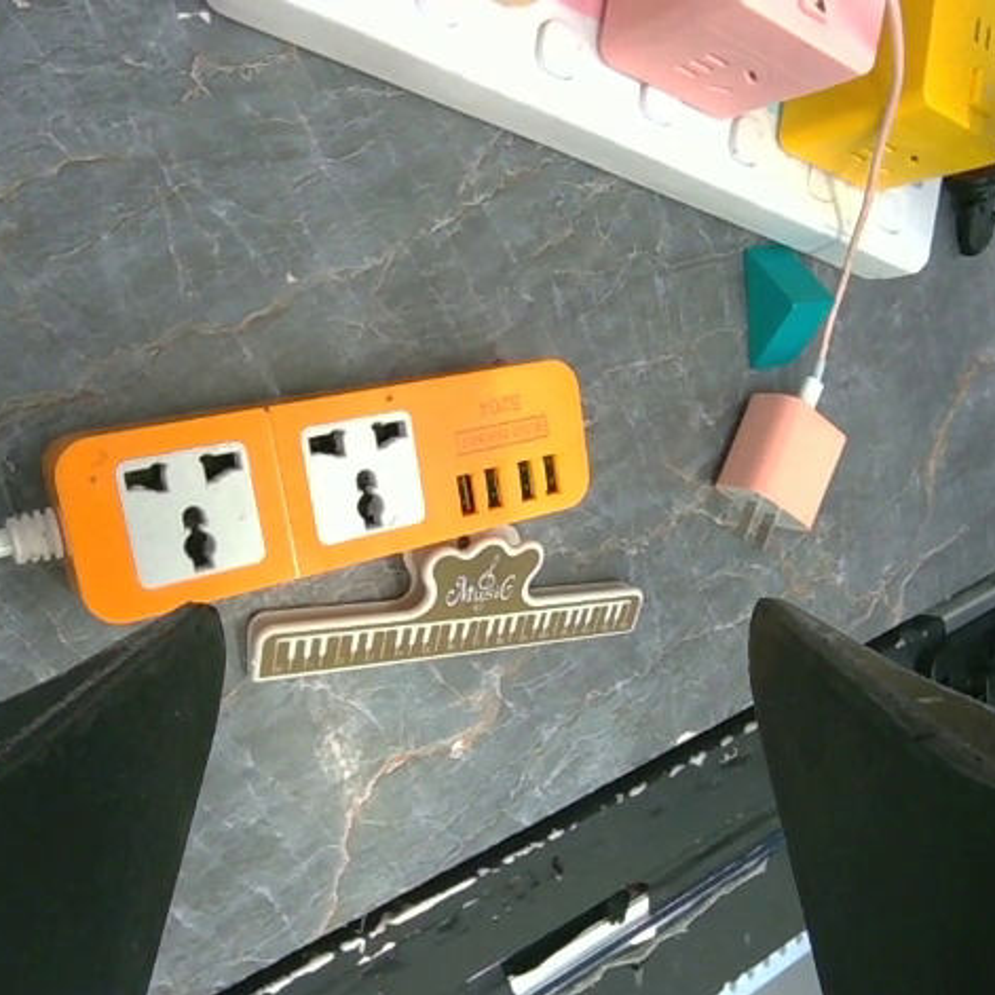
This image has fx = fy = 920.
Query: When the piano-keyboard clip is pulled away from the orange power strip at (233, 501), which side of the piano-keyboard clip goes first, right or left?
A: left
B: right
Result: B
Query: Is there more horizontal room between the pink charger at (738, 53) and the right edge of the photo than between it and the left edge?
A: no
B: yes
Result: A
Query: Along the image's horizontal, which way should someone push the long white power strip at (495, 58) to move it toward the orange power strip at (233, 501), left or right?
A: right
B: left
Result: B
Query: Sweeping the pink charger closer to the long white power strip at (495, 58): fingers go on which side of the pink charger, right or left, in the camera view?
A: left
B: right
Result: B
